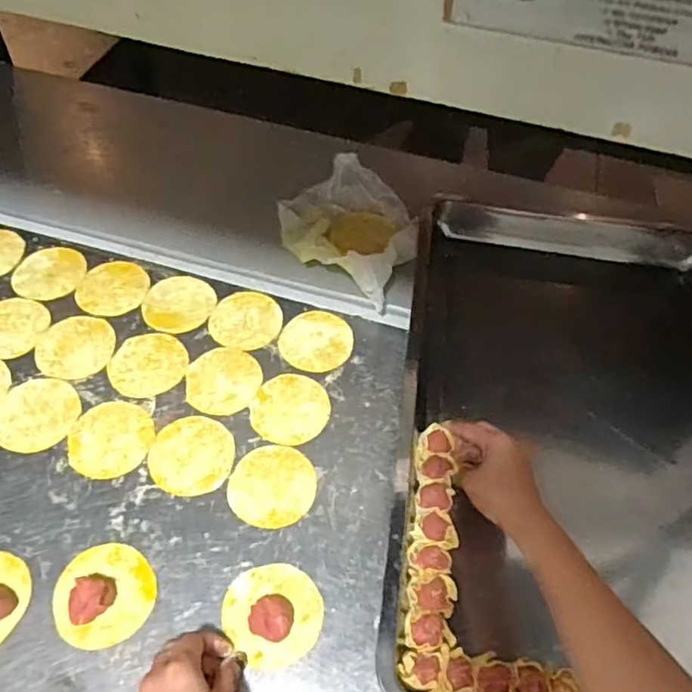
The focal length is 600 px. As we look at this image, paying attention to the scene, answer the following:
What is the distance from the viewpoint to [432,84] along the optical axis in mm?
524

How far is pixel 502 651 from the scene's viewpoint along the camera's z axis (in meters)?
0.596

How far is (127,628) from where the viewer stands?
1.651 feet

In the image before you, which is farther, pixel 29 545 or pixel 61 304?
pixel 61 304

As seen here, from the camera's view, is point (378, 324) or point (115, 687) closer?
point (115, 687)

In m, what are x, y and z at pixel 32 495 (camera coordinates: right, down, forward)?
(-0.293, 0.139, 0.564)

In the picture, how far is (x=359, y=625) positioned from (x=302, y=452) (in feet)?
0.560

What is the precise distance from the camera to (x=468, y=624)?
615 mm

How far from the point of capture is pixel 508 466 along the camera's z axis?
51.0 cm

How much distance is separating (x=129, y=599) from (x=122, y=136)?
2.162 ft

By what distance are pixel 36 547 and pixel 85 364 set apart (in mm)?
199

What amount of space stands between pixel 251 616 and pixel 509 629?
26.3cm

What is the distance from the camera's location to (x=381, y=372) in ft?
2.203

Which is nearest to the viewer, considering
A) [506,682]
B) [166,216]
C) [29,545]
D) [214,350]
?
[506,682]

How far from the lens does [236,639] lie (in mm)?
503

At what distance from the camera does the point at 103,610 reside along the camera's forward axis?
505mm

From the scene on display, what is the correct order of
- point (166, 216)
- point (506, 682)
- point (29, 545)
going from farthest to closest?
1. point (166, 216)
2. point (29, 545)
3. point (506, 682)

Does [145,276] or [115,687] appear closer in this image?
[115,687]

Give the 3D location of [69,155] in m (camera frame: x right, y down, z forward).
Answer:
(-0.401, -0.276, 0.874)

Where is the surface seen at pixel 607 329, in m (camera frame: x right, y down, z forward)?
(0.330, -0.021, 0.764)

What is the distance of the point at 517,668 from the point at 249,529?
0.255m

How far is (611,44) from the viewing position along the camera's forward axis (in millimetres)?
456

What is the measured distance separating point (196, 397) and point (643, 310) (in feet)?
1.862
